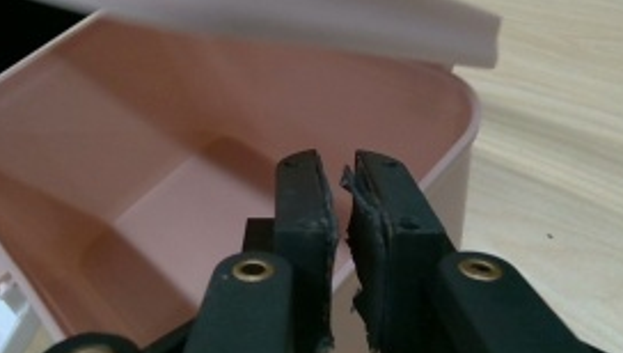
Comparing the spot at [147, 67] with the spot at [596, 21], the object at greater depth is the spot at [596, 21].
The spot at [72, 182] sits 300 mm from the camera.
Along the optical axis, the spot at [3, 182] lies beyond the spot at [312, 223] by 186 mm.
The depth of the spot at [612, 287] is 253 mm.
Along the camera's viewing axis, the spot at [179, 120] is 337 mm out.
